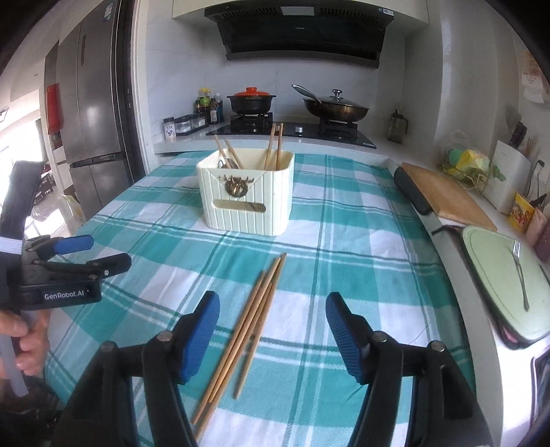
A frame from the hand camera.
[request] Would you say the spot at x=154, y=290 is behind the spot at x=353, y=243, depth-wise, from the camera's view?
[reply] no
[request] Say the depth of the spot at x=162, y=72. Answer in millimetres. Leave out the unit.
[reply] 699
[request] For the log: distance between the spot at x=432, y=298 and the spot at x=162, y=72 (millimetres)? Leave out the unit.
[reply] 1299
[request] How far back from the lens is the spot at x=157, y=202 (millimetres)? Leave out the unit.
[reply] 489
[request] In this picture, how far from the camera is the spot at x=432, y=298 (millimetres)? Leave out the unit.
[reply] 261
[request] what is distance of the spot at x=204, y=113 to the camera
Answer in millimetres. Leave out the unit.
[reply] 1054
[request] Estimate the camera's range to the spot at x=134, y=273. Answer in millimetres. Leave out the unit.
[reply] 304
